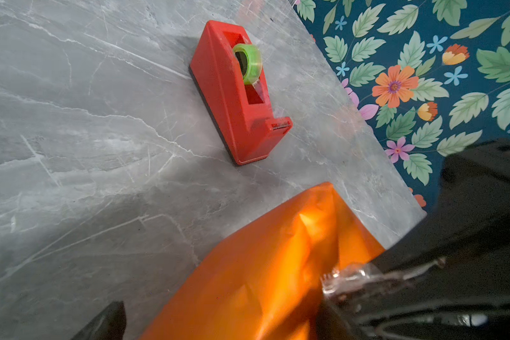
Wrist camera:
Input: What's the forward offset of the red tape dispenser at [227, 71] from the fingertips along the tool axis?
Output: The red tape dispenser at [227, 71]: 210 mm.
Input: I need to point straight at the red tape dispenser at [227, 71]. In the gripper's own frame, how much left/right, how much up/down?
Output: The gripper should go 3 mm to the right and 91 mm up.
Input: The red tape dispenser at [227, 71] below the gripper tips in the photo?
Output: No.
